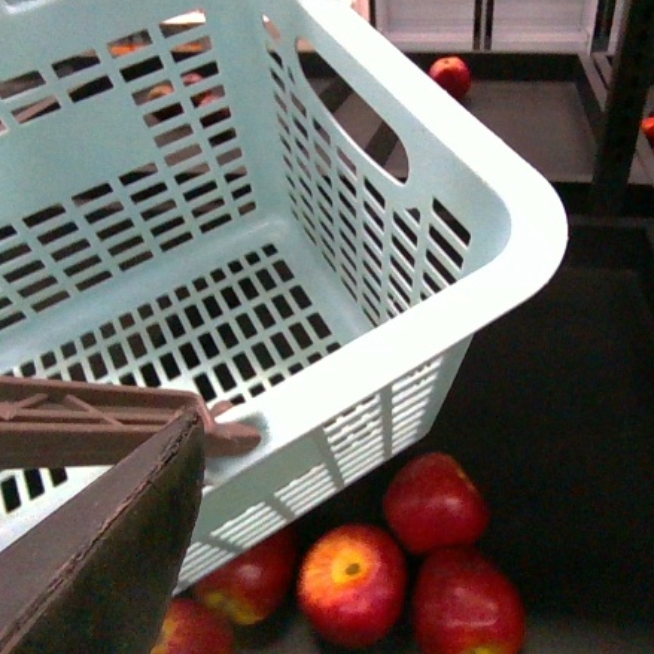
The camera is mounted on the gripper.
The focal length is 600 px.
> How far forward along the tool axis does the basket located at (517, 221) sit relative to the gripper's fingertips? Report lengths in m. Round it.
Around 0.10 meters.
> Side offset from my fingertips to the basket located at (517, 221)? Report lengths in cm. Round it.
Right by 3 centimeters.
